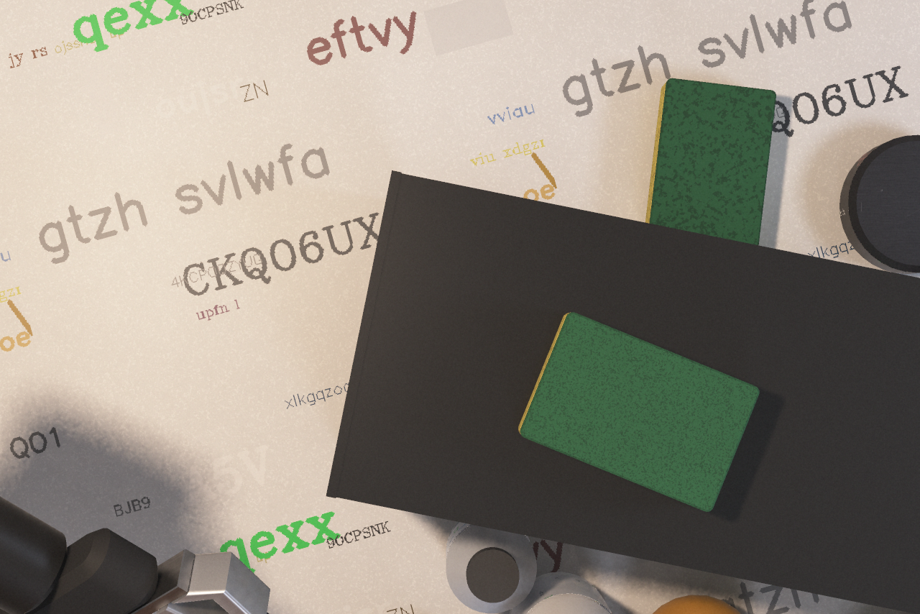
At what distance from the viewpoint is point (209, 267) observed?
118.8 cm

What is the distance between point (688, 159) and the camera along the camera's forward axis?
115.7 centimetres

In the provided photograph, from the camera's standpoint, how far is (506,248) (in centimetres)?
96.4

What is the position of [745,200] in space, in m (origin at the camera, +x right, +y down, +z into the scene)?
(0.176, -0.066, 1.157)

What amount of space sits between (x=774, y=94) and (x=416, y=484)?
1.203 ft

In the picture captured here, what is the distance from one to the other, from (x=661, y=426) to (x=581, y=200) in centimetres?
29.0

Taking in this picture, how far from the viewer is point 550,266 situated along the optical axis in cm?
96.4

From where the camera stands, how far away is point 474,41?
1191mm

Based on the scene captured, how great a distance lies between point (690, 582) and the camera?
3.893 feet

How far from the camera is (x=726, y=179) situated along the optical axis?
1.16m

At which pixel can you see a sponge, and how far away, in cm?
(711, 159), 115.7 cm

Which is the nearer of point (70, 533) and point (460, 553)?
point (460, 553)

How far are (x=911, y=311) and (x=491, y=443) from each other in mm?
226

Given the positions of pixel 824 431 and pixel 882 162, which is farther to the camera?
pixel 882 162

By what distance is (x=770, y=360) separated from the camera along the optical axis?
3.162 ft

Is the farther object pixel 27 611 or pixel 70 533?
pixel 70 533

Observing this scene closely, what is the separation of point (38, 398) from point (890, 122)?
56.7 cm

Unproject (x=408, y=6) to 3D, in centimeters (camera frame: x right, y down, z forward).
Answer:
(-3.3, -19.0, 119.1)
